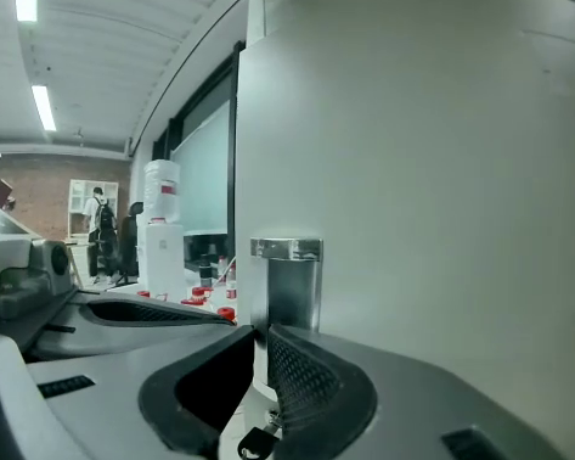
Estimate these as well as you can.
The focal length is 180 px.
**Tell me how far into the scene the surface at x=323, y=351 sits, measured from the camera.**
0.075 meters.

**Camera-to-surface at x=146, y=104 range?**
2.059 meters.

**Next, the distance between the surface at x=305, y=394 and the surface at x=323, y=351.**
0.024 meters.

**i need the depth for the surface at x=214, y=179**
1.593 meters.

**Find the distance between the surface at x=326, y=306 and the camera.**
0.103 meters.

